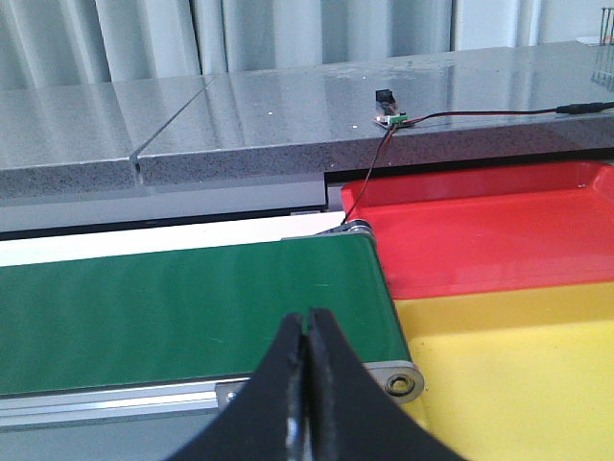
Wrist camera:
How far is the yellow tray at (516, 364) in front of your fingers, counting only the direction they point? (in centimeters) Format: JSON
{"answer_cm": 18.6}
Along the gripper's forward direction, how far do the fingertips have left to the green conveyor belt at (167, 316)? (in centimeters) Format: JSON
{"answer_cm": 17.8}
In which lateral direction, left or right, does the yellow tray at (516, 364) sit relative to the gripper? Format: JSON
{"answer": "right"}
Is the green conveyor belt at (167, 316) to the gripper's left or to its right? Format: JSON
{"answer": "left"}
